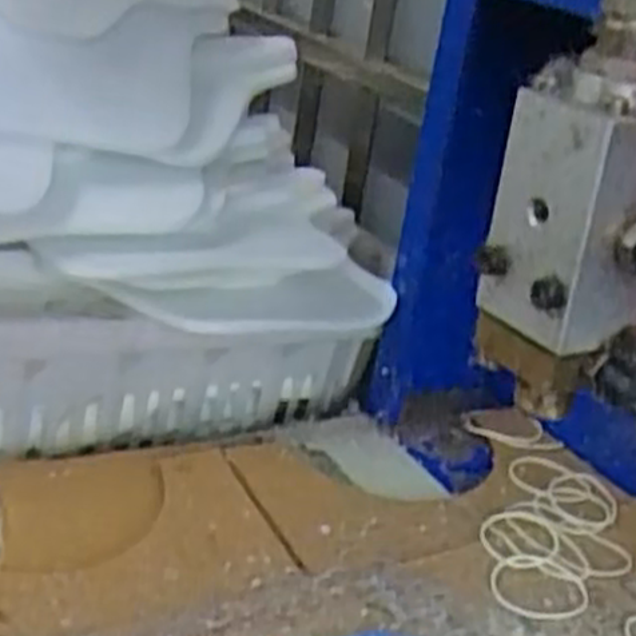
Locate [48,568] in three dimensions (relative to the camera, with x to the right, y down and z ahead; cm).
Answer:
(-14.0, 13.0, 53.6)

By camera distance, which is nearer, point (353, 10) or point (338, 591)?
point (338, 591)

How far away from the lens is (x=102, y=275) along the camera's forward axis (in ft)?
1.987

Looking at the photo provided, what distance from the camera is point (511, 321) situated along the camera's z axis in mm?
282

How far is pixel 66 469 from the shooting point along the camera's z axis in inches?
24.59

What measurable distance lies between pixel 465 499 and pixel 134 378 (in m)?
0.225

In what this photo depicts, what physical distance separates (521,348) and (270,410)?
0.502 metres

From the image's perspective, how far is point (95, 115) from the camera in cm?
62.8

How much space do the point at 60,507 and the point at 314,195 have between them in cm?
28.9

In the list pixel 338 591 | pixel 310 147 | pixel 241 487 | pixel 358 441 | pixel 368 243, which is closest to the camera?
pixel 338 591

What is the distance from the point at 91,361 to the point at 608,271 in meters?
0.423

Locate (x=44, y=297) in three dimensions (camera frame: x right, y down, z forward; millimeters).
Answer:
(-180, -14, 670)

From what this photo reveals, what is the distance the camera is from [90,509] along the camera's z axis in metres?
0.592

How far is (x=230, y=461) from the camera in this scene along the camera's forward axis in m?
0.648

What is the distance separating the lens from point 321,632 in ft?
1.733

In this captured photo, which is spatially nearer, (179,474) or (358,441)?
(179,474)

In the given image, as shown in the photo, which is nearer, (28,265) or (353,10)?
(28,265)

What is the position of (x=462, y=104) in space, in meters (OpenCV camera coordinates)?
(0.094, -0.138, 0.663)

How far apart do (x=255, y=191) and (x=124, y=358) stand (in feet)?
0.516

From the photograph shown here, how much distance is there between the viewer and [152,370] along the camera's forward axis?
668mm

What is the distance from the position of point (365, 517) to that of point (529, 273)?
0.370 m

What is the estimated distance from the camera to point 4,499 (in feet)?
1.966

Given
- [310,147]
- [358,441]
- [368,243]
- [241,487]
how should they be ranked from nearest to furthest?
[241,487] → [358,441] → [368,243] → [310,147]
